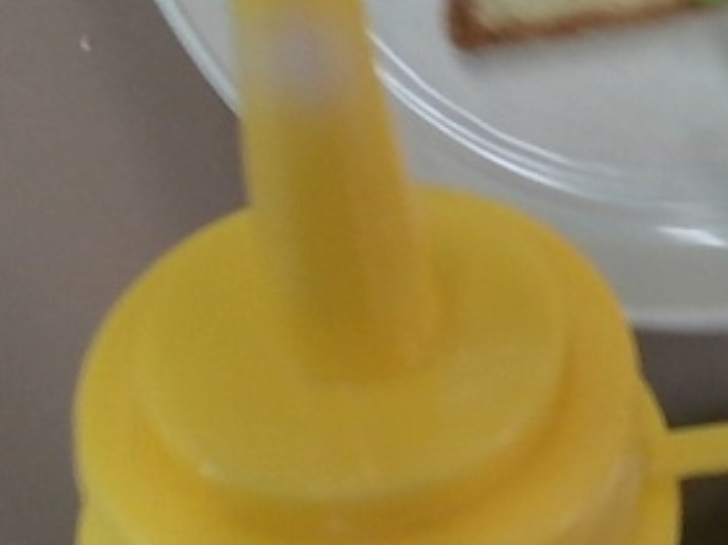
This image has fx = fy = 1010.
Input: How far is point (572,488) to point (280,238)?
(1) 30 mm (2) 61 mm
Output: (1) 30 mm
Input: Tell me the distance between the camera and point (280,238).
(1) 155 mm (2) 294 mm (3) 43 mm (4) 81 mm
Output: (4) 81 mm
Input: If I'm looking through this camera, how far away is point (3,504)?
(1) 139 mm (2) 415 mm (3) 289 mm (4) 200 mm
Output: (3) 289 mm
Input: what depth is point (74,402) at
(1) 142 mm (2) 499 mm (3) 266 mm (4) 936 mm
Output: (3) 266 mm
Input: Distance from point (3,504) to point (74,402)?
(1) 97 mm (2) 46 mm
Output: (2) 46 mm
Input: From this vantage point, how far off is point (377,254)?
(1) 80 mm (2) 163 mm (3) 333 mm (4) 39 mm
Output: (1) 80 mm
